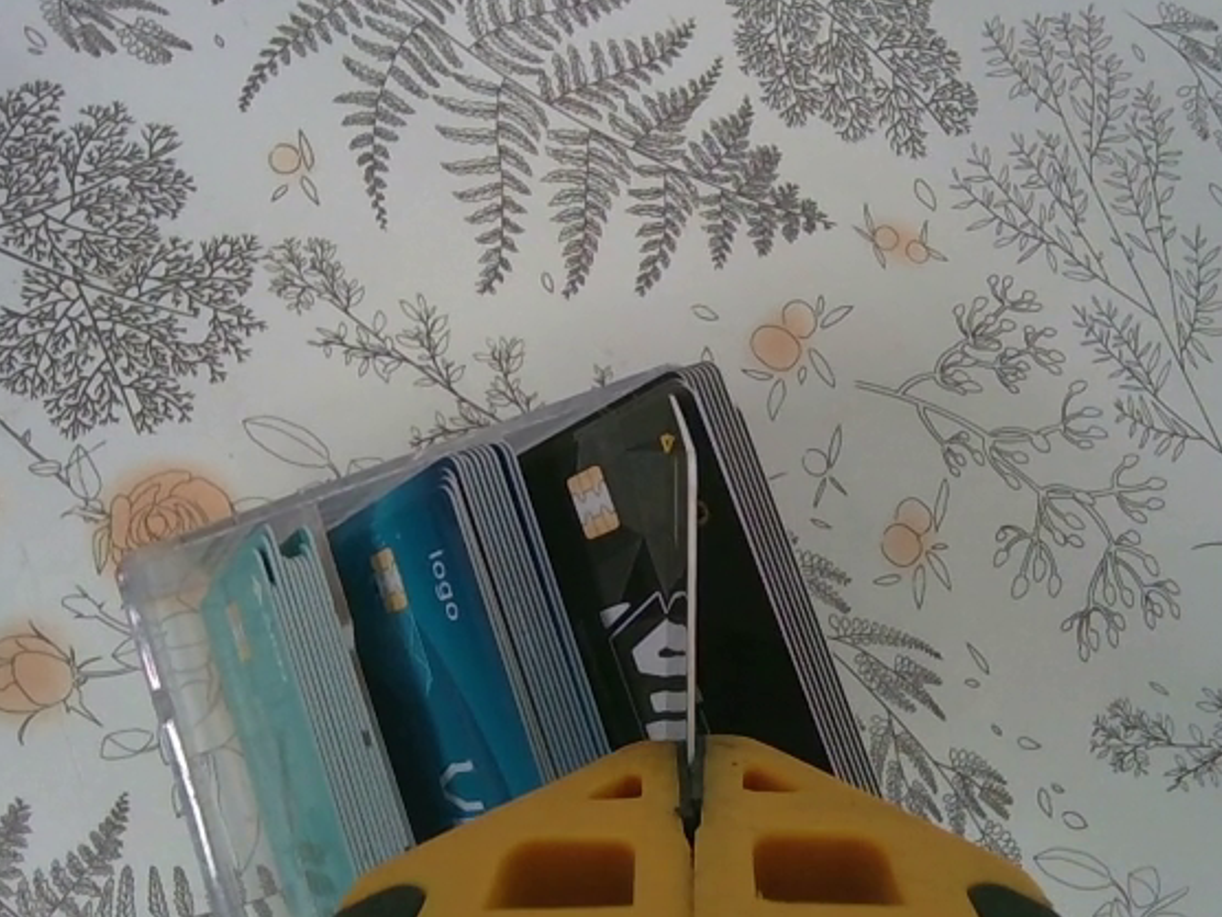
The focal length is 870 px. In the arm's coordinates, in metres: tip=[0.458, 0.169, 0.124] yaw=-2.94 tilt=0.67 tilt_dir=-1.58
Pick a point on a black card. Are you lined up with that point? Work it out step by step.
Black card: pixel (609, 583)
Going straight down, the gripper lands at: (645, 740)
Offset right in the image ≈ -0.006 m
Offset up in the image ≈ 0.025 m
Image right, in the arm's axes = (cos(yaw), sin(yaw)) = (cos(-2.94), sin(-2.94)) = (-0.980, -0.200)
Image up, in the arm's axes = (-sin(yaw), cos(yaw)) = (0.200, -0.980)
Move = offset right × image right + offset up × image up = -0.006 × (-0.980, -0.200) + 0.025 × (0.200, -0.980) = (0.011, -0.023) m
New position = tip + move = (0.458, 0.169) + (0.011, -0.023) = (0.469, 0.146) m
Length of the move = √(0.011² + (-0.023)²) = 0.025 m
Lined up (within 0.02 m)? 0.025 ≥ 0.02, so no
